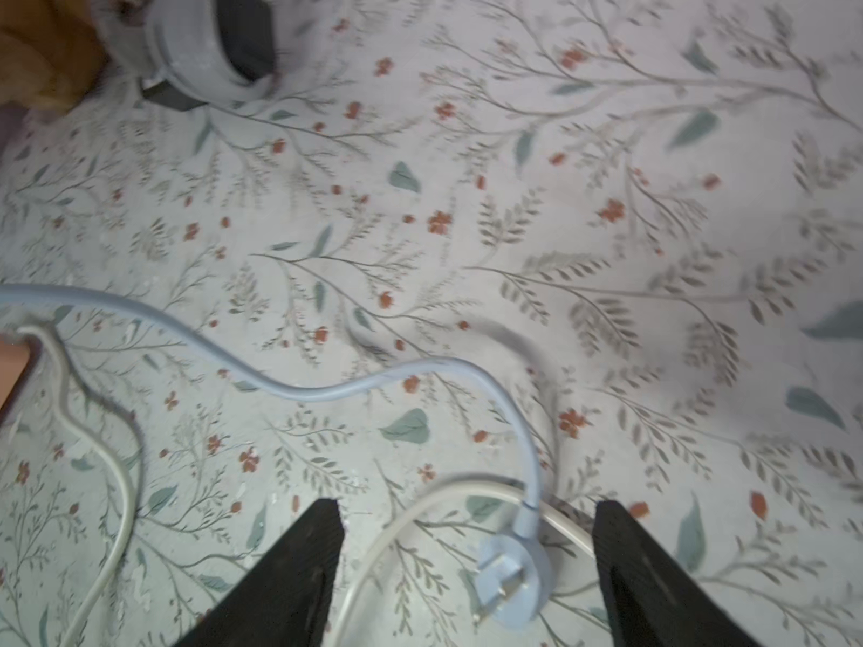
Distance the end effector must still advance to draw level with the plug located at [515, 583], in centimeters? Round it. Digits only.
4
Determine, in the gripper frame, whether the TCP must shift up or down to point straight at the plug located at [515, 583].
down
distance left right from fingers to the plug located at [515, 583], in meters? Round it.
right: 0.02
